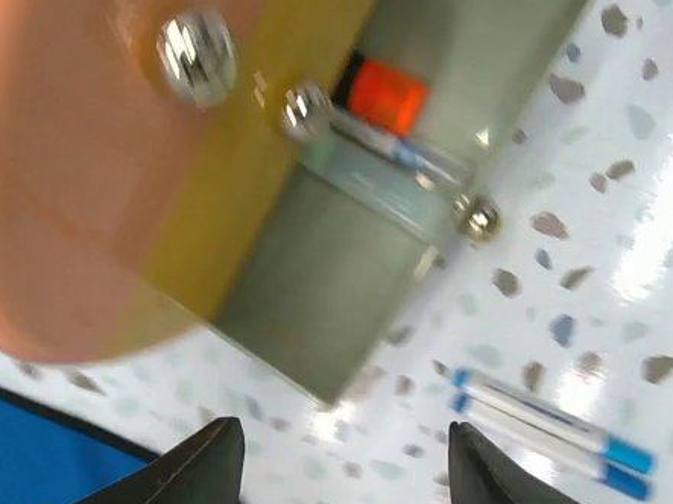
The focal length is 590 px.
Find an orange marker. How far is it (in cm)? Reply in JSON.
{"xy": [386, 94], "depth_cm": 29.8}
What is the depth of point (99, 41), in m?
0.12
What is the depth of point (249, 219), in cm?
23.8
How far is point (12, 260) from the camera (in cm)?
13.0
